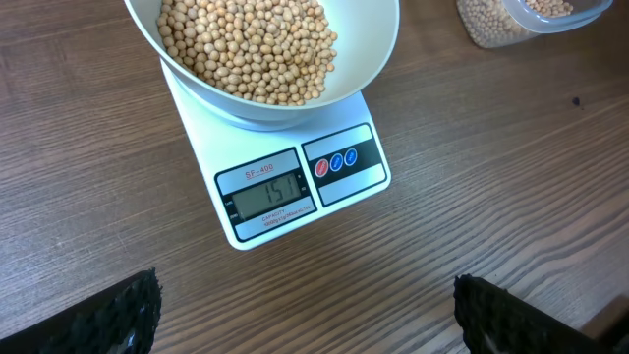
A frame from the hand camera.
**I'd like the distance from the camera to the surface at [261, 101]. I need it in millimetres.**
224 mm, roughly.

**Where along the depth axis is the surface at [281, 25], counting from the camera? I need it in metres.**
Maybe 0.233 m.

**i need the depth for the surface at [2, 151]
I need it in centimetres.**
21.6 cm from the camera.

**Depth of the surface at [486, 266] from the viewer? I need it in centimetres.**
32.3 cm, roughly.

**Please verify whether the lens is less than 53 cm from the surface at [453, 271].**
yes

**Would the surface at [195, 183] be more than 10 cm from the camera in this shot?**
yes

